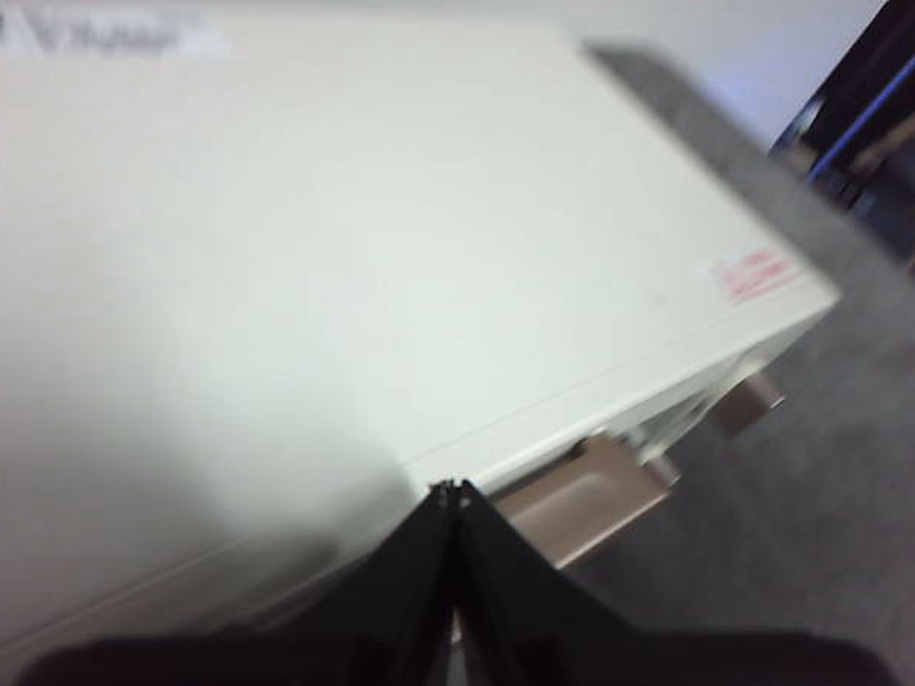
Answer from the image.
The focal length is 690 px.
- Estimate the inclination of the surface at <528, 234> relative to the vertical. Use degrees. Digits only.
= 90
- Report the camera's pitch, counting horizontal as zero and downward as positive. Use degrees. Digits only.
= 46
